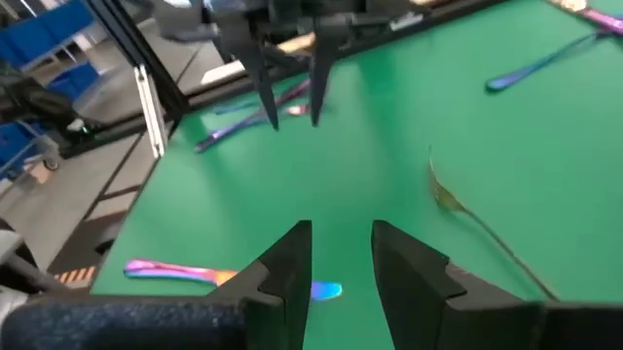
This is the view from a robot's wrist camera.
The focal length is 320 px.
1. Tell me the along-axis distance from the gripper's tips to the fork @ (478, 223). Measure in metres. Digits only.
0.112
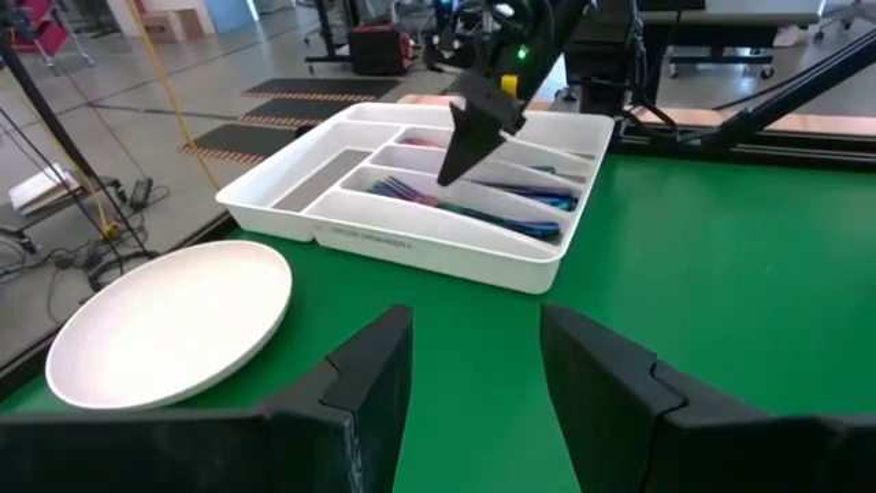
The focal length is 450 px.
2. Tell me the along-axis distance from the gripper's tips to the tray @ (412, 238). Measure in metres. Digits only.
0.273
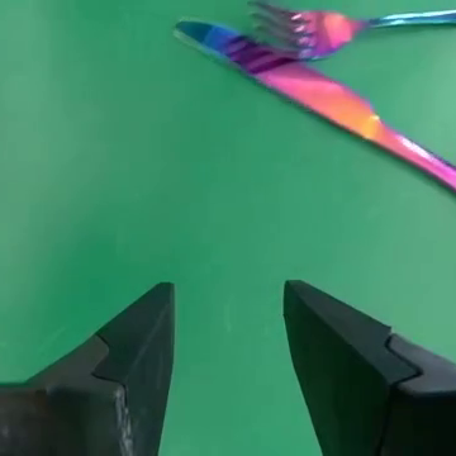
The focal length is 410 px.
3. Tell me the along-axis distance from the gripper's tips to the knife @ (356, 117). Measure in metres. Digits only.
0.117
